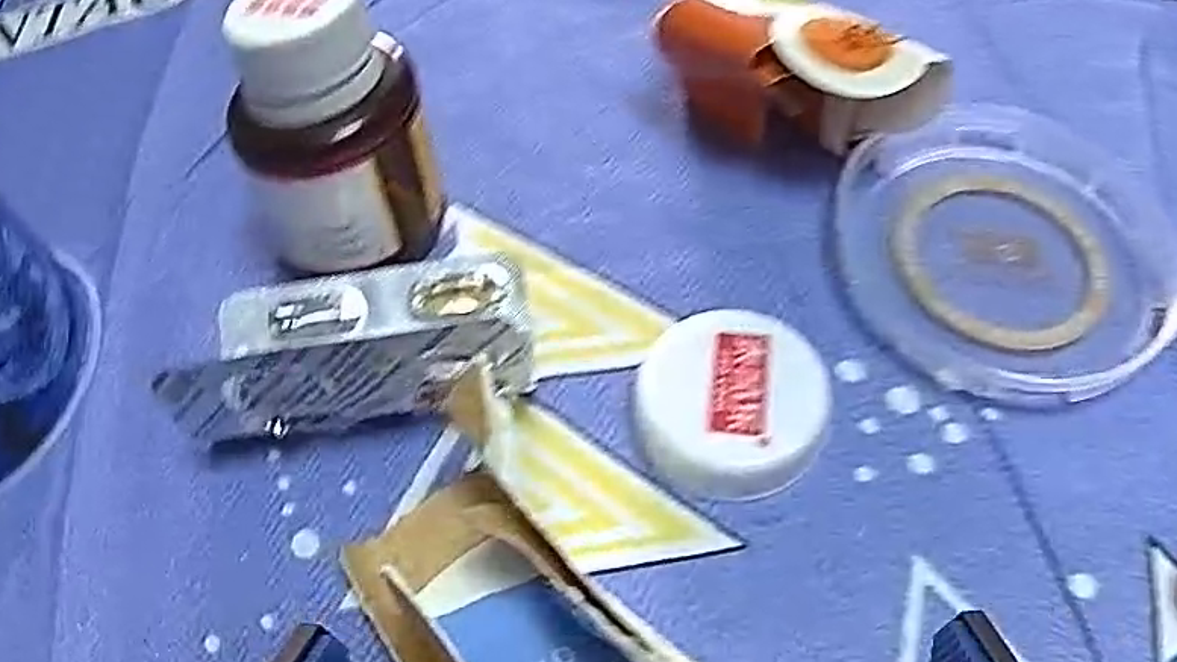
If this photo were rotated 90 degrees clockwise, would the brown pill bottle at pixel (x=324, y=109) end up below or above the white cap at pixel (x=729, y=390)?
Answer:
above
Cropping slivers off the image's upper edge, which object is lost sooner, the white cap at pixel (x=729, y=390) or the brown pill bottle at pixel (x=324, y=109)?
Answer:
the brown pill bottle
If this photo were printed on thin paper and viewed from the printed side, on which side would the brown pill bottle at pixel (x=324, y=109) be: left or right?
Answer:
left
